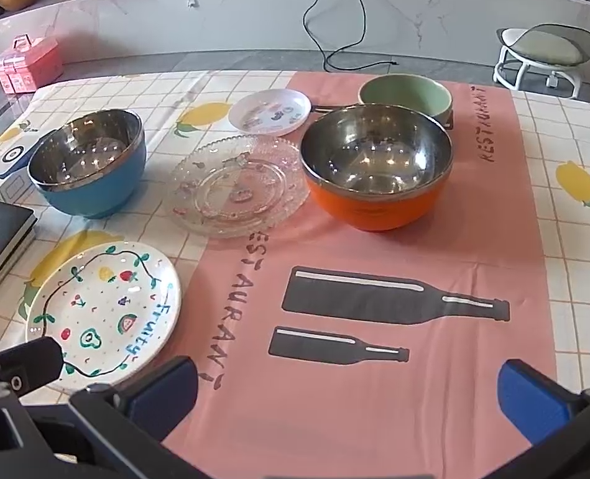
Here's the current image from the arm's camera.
In terms of distance to the camera, between point column 97, row 417 and point column 464, row 209 the larger belongs to point column 464, row 209.
Seen from the camera, point column 576, row 15 lies at a depth of 46 in.
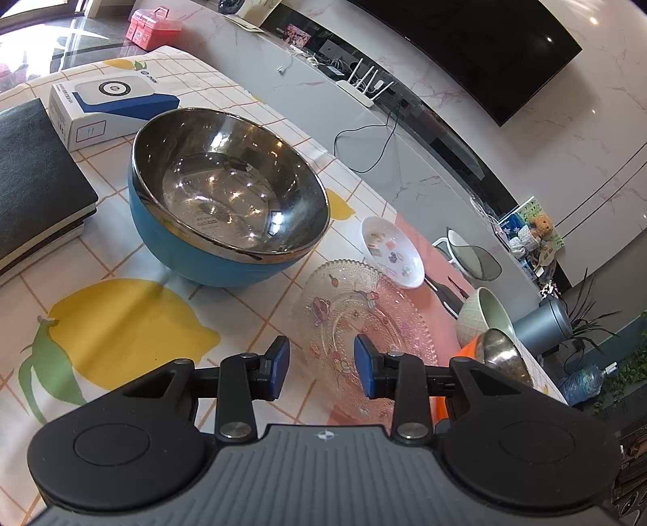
In terms of distance to the camera, between point column 371, row 276 and point column 280, row 234 the larger belongs to point column 371, row 276.
Seen from the camera, point column 228, row 191 lies at a depth of 7 in.
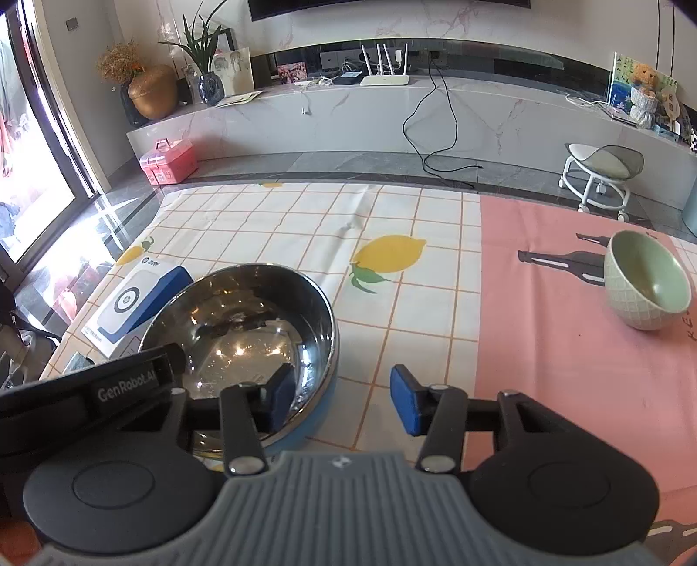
In terms of distance to the camera, between point column 483, row 421 and point column 546, row 58 the larger belongs to point column 546, row 58.
Seen from the camera, point column 458, row 235 lies at a depth of 12 in.
